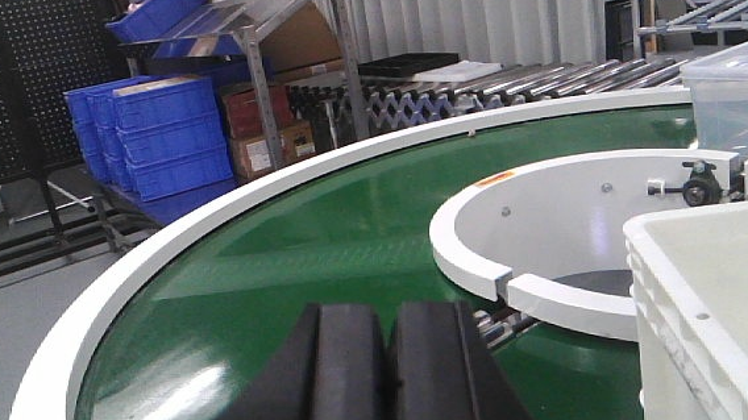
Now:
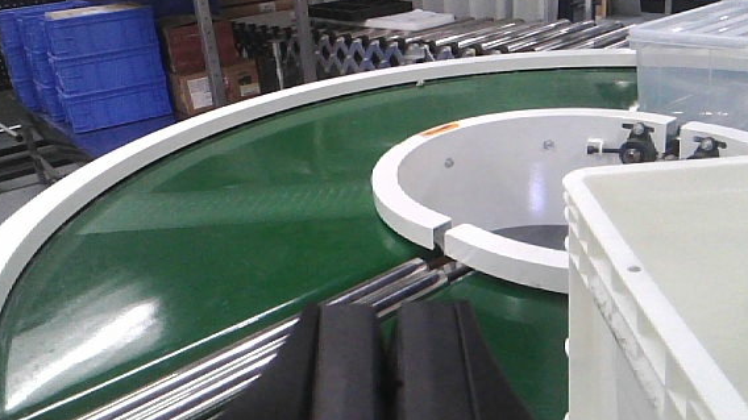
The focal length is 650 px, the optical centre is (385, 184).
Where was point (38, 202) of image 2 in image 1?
[114, 270]
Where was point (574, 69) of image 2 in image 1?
[628, 109]
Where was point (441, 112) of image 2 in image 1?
[495, 161]
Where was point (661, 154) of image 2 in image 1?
[726, 191]
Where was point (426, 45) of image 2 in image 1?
[474, 95]
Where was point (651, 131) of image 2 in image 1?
[713, 168]
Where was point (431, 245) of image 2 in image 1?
[494, 297]
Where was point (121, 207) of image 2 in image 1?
[190, 272]
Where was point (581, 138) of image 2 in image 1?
[641, 180]
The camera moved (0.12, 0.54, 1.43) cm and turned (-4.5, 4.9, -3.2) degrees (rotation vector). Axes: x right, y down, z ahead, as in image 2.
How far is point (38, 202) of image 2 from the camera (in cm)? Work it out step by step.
Match in image 1: (114, 270)
Lens distortion: small
Without the rotation = (114, 270) rotated by (4.5, -4.9, 3.2) degrees = (45, 204)
Parallax in x = 45 − 38 = 7 px, too small to triangulate
Depth by eye ≈ 101.7 cm
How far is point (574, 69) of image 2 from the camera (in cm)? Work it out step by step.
Match in image 1: (628, 109)
Lens distortion: small
Without the rotation = (628, 109) rotated by (4.5, -4.9, 3.2) degrees = (574, 72)
Parallax in y = 72 − 69 = 3 px, too small to triangulate
Depth by eye ≈ 168.0 cm
